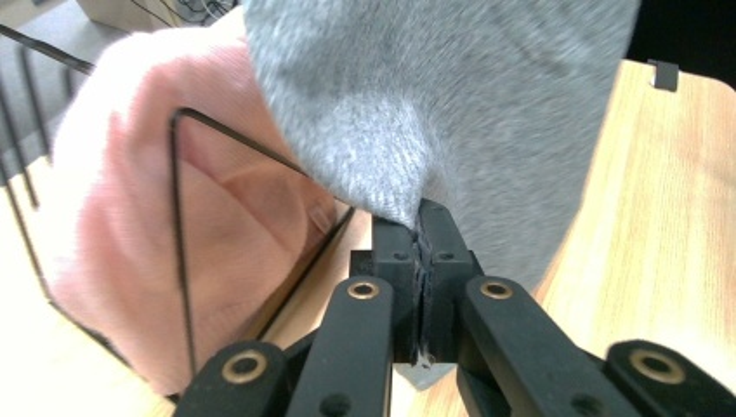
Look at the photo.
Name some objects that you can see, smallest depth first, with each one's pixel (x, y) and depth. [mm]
- pink towel: [111, 264]; 141 mm
- black clip: [667, 73]; 403 mm

